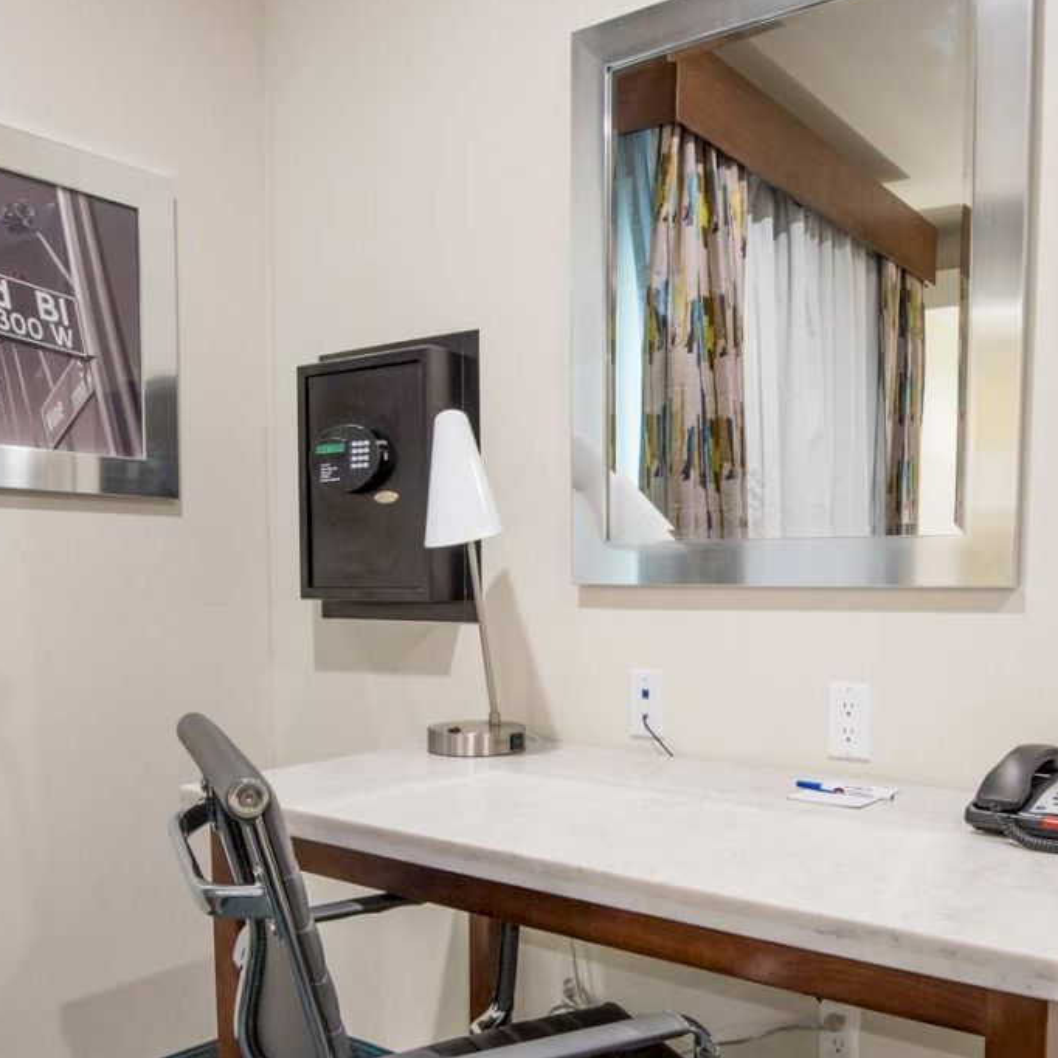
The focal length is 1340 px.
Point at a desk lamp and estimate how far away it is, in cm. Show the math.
Location: (467, 525)
Edge pixels: (452, 410), (481, 756)
Apparent size = sqrt((481 - 452)**2 + (756 - 410)**2) = 347 px
Real size ~ 52.8 cm
Depth = focal length * real size / apparent size = 1340 * 52.8 / 347 = 203.9 cm
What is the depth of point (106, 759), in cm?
239.2
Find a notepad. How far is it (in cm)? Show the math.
Location: (843, 796)
Edge pixels: (787, 799), (898, 793)
Apparent size = sqrt((898 - 787)**2 + (799 - 793)**2) = 111 px
Real size ~ 14.7 cm
Depth = focal length * real size / apparent size = 1340 * 14.7 / 111 = 177.5 cm
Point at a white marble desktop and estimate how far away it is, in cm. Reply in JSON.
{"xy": [743, 857], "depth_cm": 150.2}
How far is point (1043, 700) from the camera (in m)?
1.78
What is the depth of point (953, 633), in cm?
183.9
